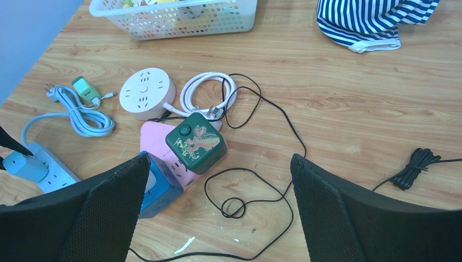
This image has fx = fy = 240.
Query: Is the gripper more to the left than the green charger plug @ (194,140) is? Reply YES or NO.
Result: NO
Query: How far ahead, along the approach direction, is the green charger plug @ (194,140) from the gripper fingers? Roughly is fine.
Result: Still 9 cm.
